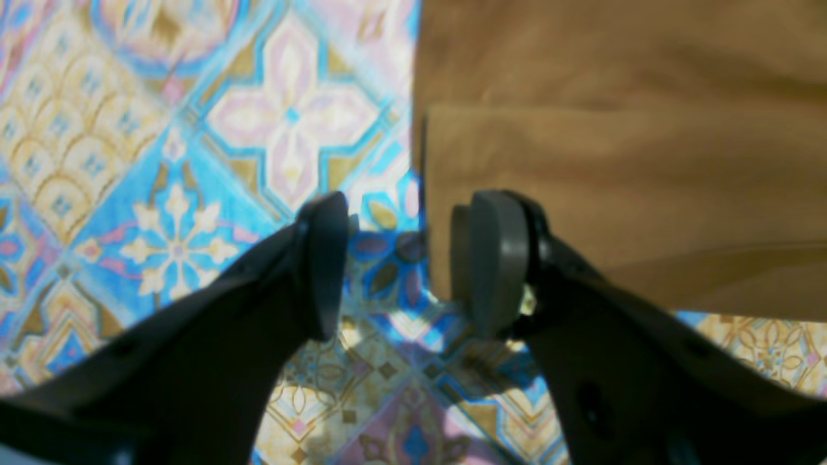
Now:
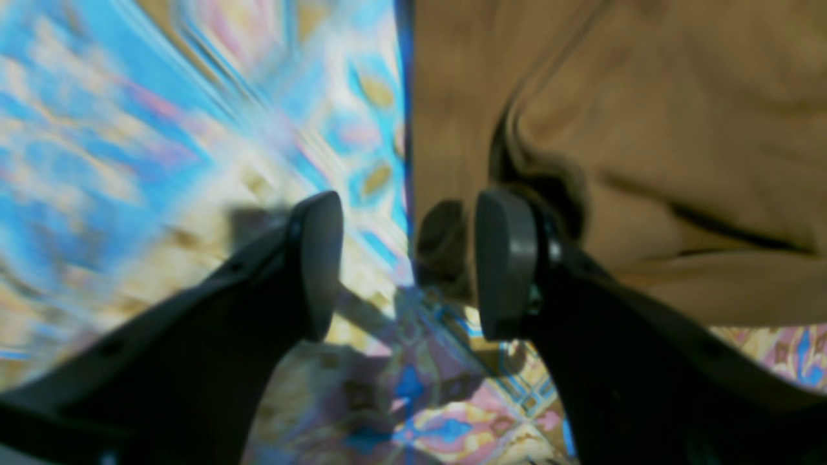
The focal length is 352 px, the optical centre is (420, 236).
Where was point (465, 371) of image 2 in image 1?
[464, 435]
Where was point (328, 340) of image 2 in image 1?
[348, 400]
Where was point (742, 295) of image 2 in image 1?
hidden
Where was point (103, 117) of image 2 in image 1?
[196, 238]
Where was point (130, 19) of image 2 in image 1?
[213, 174]
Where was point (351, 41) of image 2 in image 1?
[360, 174]
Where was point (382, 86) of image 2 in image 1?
[384, 205]
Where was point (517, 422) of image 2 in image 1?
out of view
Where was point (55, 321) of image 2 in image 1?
hidden
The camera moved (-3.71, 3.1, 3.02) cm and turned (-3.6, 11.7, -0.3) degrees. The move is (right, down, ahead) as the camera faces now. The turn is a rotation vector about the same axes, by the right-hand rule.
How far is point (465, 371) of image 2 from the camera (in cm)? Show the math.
Same point in image 1: (464, 435)
Lens distortion: small
Corrected for the turn = (464, 435) rotated by (3.6, -11.7, 0.3) degrees = (391, 406)
Shift in x = 391 - 465 = -74 px
Pixels from centre = 391 - 420 = -29 px
Depth = (focal length · move right - pixels from centre · move ahead) / shift = (352 · (-3.71) - (-29) · 3.02) / (-74) = (-1305.92 - (-87.58)) / (-74) = -1218.34 / (-74) = 16.5 cm
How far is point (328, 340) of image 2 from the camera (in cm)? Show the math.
Same point in image 1: (348, 400)
Lens distortion: small
Corrected for the turn = (348, 400) rotated by (3.6, -11.7, 0.3) degrees = (271, 383)
Shift in x = 271 - 328 = -57 px
Pixels from centre = 271 - 420 = -149 px
Depth = (focal length · move right - pixels from centre · move ahead) / shift = (352 · (-3.71) - (-149) · 3.02) / (-57) = (-1305.92 - (-449.98)) / (-57) = -855.94 / (-57) = 15.0 cm
